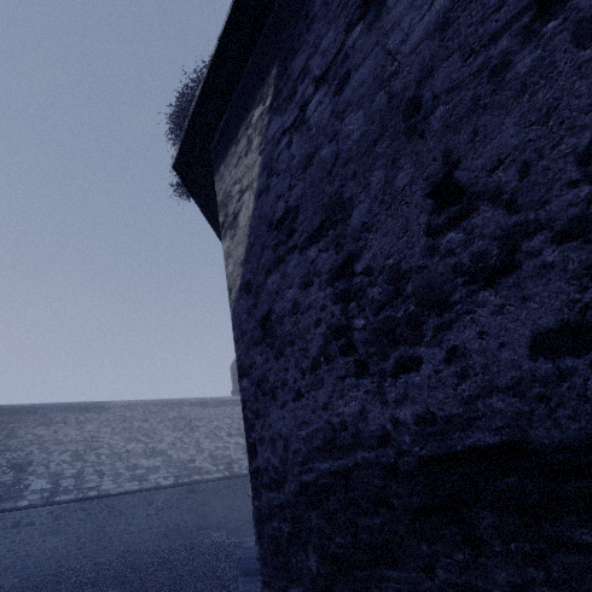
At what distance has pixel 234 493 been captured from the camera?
2208 cm

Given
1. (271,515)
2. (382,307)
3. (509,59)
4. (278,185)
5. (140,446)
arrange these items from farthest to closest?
(140,446)
(278,185)
(271,515)
(382,307)
(509,59)

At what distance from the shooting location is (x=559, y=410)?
1826 millimetres

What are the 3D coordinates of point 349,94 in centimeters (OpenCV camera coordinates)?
(42, -162, 328)

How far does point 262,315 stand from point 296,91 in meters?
2.31

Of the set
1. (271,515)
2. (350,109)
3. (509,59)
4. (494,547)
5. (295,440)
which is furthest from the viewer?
(271,515)

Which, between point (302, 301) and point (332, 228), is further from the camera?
point (302, 301)

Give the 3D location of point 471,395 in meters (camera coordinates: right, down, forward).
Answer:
(0.94, 0.54, 2.16)

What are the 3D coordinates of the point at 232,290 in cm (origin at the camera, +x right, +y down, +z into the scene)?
(-83, -6, 495)

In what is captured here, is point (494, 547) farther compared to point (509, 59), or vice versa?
point (509, 59)

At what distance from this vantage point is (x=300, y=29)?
13.3 feet

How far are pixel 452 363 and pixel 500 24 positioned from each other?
1.83 metres

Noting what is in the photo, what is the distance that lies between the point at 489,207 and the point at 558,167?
0.33 meters

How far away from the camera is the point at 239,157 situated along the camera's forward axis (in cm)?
511

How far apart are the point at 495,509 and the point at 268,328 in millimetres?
2551

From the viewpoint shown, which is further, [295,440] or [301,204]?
[301,204]

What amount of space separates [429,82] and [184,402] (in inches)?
1172

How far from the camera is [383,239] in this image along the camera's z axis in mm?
2798

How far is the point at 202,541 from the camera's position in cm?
1621

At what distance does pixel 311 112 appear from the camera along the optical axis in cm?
375

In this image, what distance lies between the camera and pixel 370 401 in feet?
9.01

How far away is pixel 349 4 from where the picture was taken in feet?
11.1

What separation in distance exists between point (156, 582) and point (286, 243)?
34.0 ft
